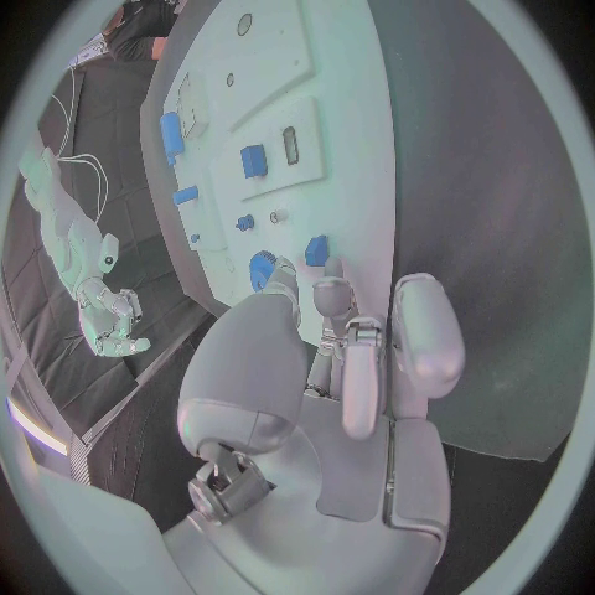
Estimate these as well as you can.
<question>how far is the surface at (332, 175) from the surface at (419, 263) in real life
Measure in millimeters. Number only.</question>
<answer>87</answer>
<question>Is it the case that the surface at (248, 134) lies farther from the camera than the surface at (352, 179)?</question>
<answer>yes</answer>
<question>How far into the scene is the surface at (153, 293), counting from the camera (millimeters)? Number only.</question>
<answer>876</answer>
<question>Distance of the surface at (332, 175) from the lens (millimeters)? Number only.</question>
<answer>114</answer>
<question>depth of the surface at (419, 263)
Measure in millimeters. Number only.</question>
<answer>109</answer>
